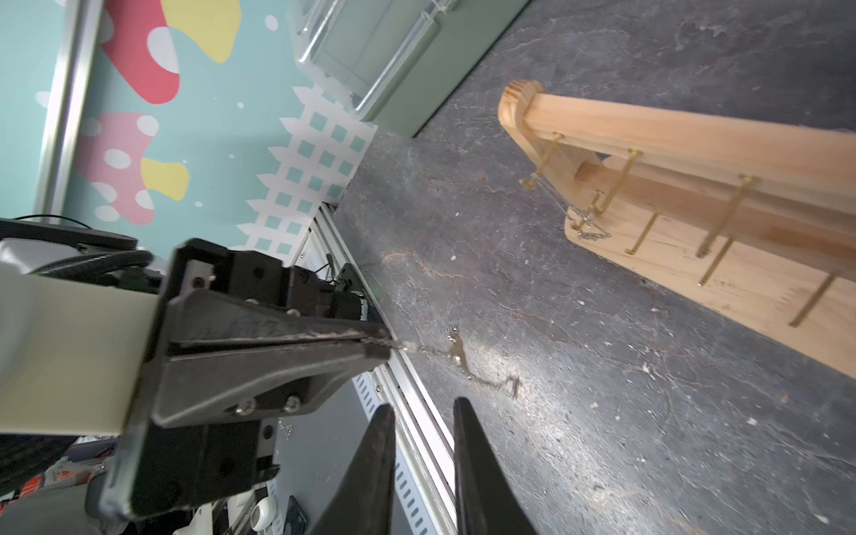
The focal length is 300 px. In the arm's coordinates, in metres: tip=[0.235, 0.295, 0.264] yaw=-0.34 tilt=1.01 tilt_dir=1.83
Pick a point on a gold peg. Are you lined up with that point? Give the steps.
Gold peg: pixel (750, 181)
Where the gripper would land if it went straight down: (607, 386)
Gap right in the image ≈ 0.097 m
Gap up in the image ≈ 0.081 m
Image right, in the arm's axes = (cos(yaw), sin(yaw)) = (cos(-0.34), sin(-0.34)) = (0.943, -0.333)
Image up, in the arm's axes = (-sin(yaw), cos(yaw)) = (0.333, 0.943)
Move = gap right * image right + gap up * image up = 0.097 * (0.943, -0.333) + 0.081 * (0.333, 0.943) = (0.118, 0.044) m
New position = tip + move = (0.235, 0.295) + (0.118, 0.044) = (0.353, 0.339) m
Distance to move = sqrt(0.118^2 + 0.044^2) = 0.126 m
Lined up (within 0.02 m)? 0.126 >= 0.02, so no
